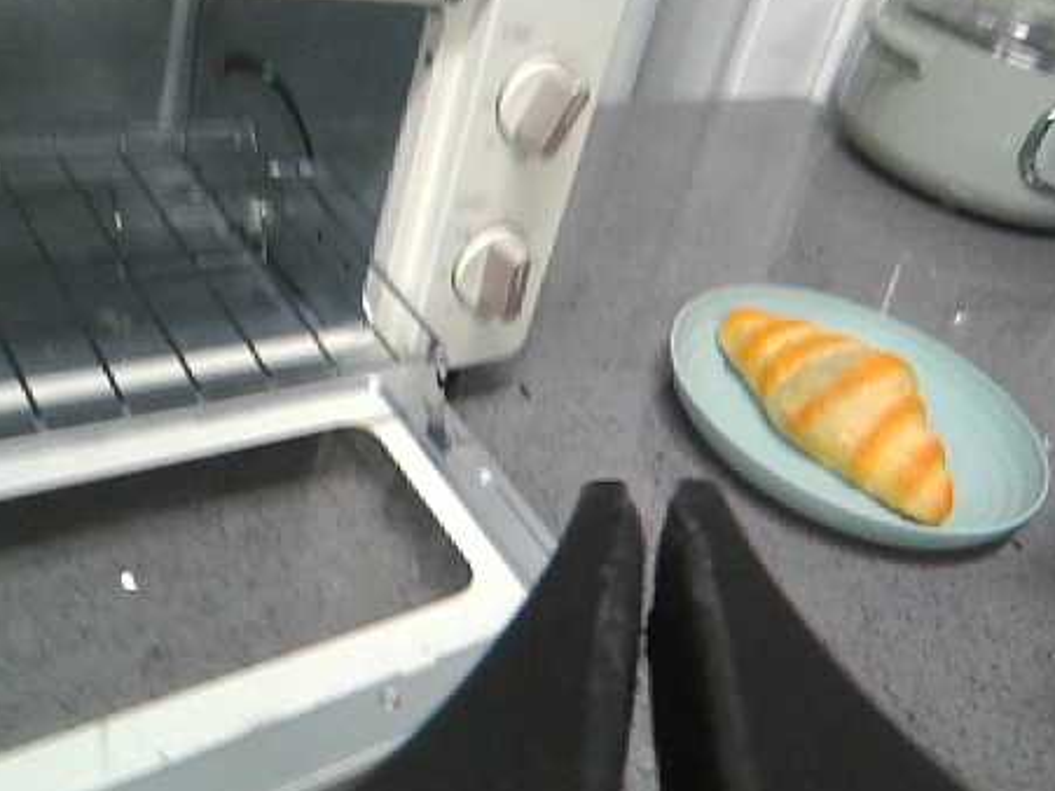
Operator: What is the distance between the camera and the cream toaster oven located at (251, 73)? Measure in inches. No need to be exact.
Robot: The camera is 21 in from the cream toaster oven located at (251, 73).
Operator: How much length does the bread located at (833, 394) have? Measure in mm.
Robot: Around 138 mm, longest side.
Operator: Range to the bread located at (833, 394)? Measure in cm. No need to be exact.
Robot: The bread located at (833, 394) sits about 55 cm away.
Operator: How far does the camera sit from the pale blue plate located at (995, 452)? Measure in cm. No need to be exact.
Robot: Approximately 59 cm.
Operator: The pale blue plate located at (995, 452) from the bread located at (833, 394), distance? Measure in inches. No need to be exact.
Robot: approx 4 in
